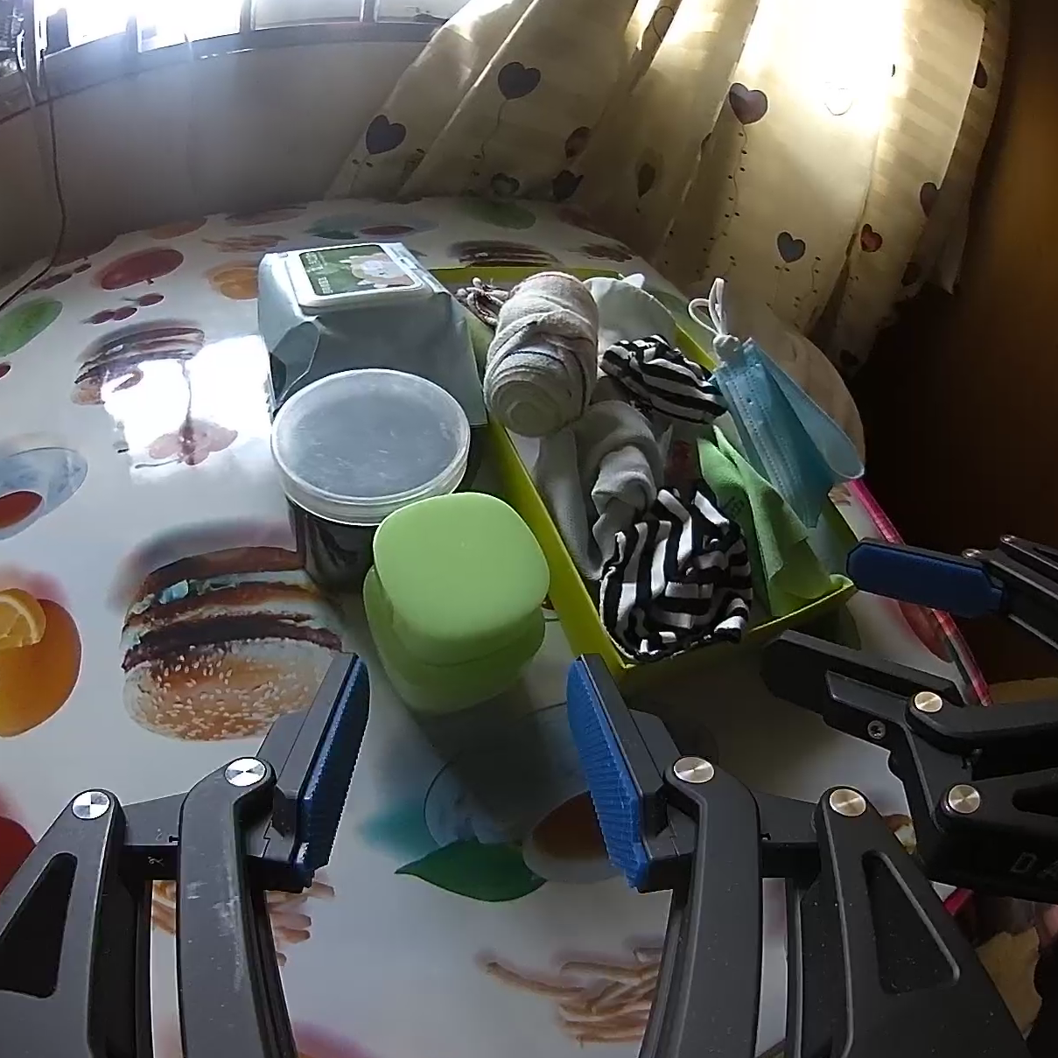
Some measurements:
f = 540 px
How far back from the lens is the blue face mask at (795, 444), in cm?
Roughly 20.1 cm
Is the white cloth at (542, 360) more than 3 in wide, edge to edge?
No
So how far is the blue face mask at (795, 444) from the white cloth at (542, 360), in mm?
Roughly 118 mm
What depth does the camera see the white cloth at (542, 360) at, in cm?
Roughly 20.0 cm
